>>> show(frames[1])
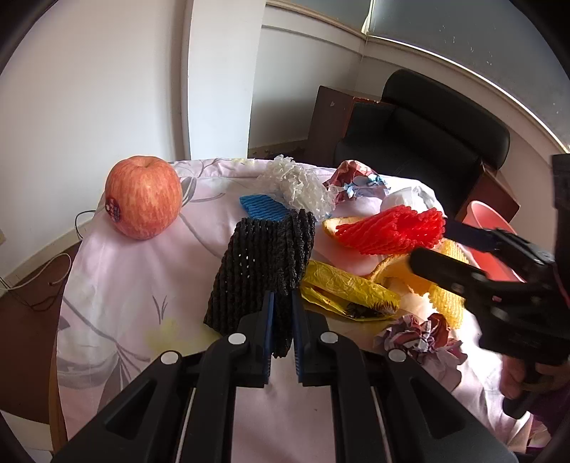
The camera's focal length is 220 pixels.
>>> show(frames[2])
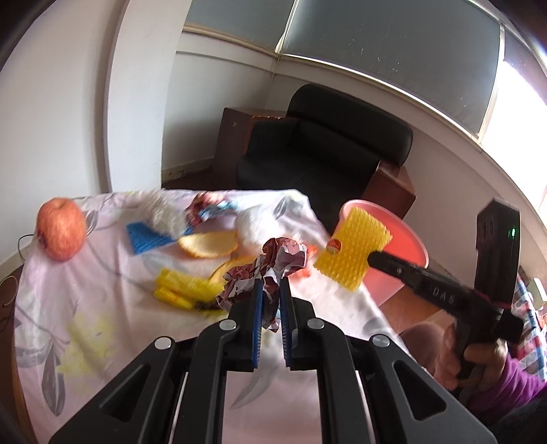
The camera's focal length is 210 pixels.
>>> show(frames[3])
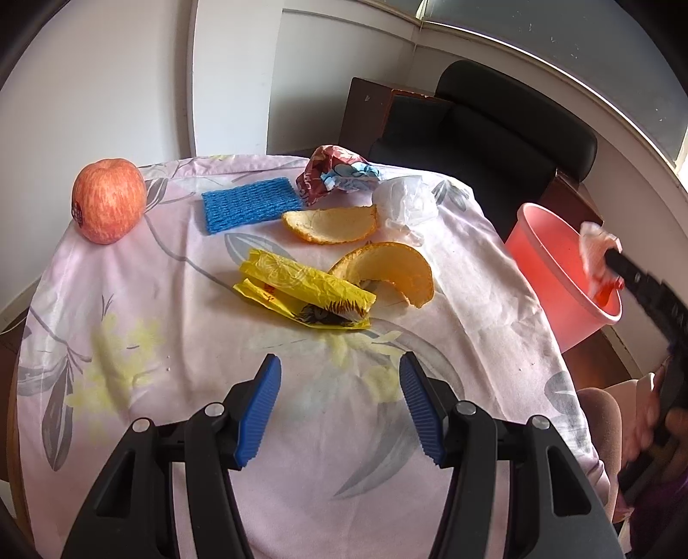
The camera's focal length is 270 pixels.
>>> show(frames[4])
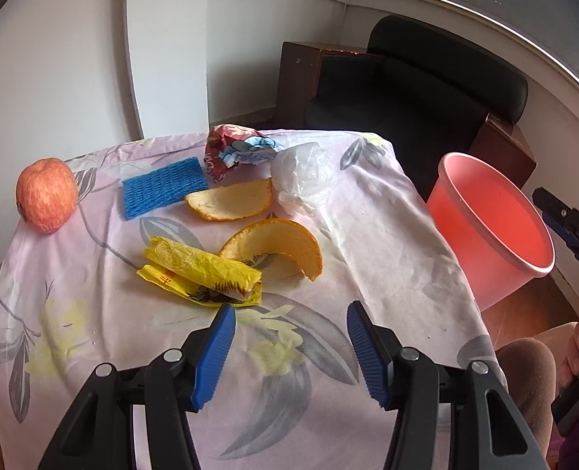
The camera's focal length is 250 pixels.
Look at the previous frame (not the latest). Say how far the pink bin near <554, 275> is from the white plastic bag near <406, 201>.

They're about 0.190 m apart.

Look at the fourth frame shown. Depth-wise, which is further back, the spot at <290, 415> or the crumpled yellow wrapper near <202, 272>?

The crumpled yellow wrapper near <202, 272>.

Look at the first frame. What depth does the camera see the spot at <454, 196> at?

The camera is 0.711 m from the spot at <454, 196>.

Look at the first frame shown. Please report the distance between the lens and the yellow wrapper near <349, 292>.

Maybe 0.165 m.

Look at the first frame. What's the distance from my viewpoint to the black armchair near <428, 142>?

That's 0.868 m.

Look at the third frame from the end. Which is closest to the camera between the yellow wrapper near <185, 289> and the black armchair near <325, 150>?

That would be the yellow wrapper.

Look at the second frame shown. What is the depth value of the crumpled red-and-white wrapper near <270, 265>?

The crumpled red-and-white wrapper near <270, 265> sits about 0.135 m away.

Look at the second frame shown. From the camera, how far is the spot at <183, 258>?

It's about 0.255 m away.

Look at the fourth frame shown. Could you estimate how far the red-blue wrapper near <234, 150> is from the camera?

It's about 0.216 m away.

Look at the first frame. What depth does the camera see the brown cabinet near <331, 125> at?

0.813 m, roughly.

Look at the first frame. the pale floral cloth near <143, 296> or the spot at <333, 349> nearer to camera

The nearer one is the spot at <333, 349>.

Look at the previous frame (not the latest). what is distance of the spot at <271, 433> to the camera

Approximately 0.126 m.

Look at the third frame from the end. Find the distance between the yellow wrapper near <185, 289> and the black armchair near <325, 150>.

Around 1.130 m.

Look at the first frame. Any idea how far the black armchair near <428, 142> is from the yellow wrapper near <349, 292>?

It comes to 1.128 m.

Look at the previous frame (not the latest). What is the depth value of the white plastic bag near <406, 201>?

Looks like 0.200 m.

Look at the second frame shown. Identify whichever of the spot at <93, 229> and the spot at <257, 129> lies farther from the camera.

The spot at <257, 129>.

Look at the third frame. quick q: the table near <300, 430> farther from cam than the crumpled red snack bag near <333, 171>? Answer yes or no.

No

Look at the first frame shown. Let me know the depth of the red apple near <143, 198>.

Looks like 0.153 m.

